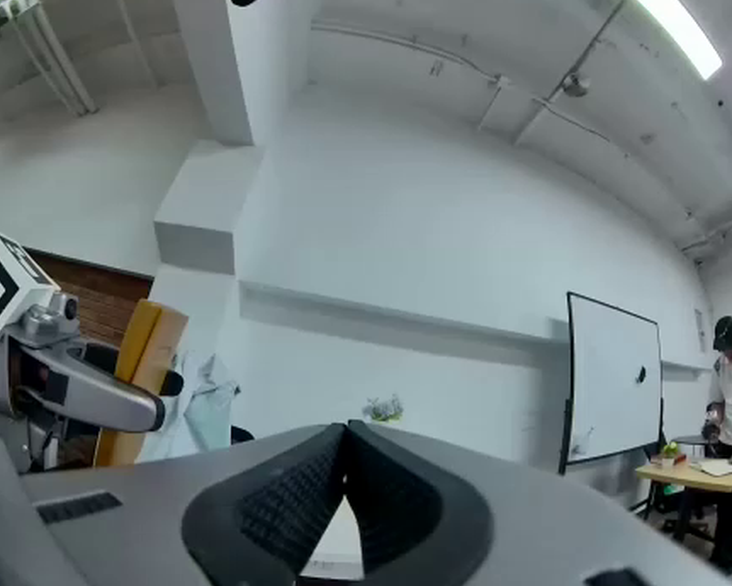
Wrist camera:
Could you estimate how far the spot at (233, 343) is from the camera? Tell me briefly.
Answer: About 1.13 meters.
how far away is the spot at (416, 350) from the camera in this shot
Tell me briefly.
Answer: Estimated at 1.32 meters.
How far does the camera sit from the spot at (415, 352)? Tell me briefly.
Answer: The spot at (415, 352) sits about 1.31 meters away.
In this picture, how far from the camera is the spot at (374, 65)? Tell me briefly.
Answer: Depth: 1.51 meters.
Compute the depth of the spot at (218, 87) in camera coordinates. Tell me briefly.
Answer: Depth: 0.84 meters.
